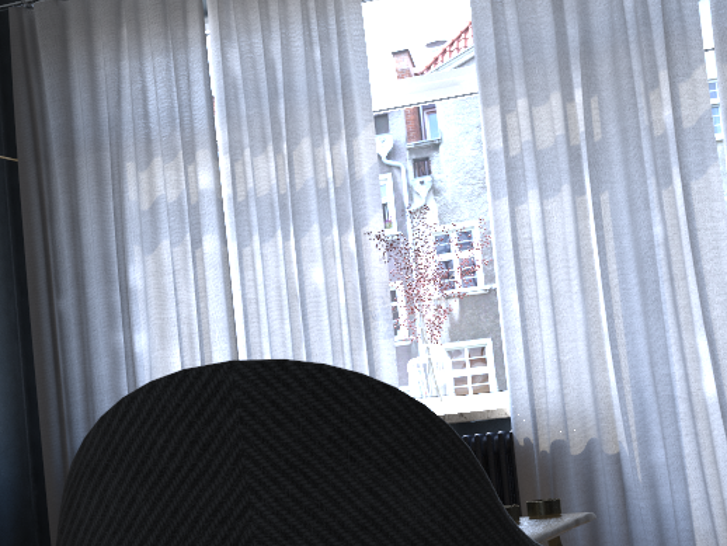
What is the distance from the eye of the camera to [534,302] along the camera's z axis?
460 centimetres

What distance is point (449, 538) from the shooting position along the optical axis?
1242 millimetres

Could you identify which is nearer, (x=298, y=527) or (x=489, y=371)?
(x=298, y=527)

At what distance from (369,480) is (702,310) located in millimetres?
3374

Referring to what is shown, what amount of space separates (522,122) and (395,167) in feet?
2.46

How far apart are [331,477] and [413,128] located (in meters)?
4.19

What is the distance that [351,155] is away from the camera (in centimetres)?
492

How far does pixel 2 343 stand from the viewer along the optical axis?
5503 millimetres

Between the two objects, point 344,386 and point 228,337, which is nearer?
point 344,386

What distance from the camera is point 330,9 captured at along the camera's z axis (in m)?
5.08

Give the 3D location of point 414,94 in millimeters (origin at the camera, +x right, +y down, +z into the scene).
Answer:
(217, -741, 5288)

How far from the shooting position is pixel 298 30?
16.8 feet

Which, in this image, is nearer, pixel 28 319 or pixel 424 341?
pixel 424 341

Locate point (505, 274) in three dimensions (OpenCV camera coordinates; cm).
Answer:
(54, 1, 468)

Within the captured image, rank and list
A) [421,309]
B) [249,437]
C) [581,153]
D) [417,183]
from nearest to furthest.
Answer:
[249,437] → [581,153] → [421,309] → [417,183]

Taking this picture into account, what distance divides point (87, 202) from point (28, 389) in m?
0.89

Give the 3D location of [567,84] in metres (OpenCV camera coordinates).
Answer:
(0.76, -0.69, 4.64)

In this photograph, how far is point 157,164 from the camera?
5.31m

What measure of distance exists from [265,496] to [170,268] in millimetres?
4114

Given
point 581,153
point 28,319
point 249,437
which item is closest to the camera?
point 249,437

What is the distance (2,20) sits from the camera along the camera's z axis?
582 centimetres

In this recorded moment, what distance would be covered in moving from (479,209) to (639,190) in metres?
0.85

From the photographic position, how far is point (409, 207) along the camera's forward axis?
481cm
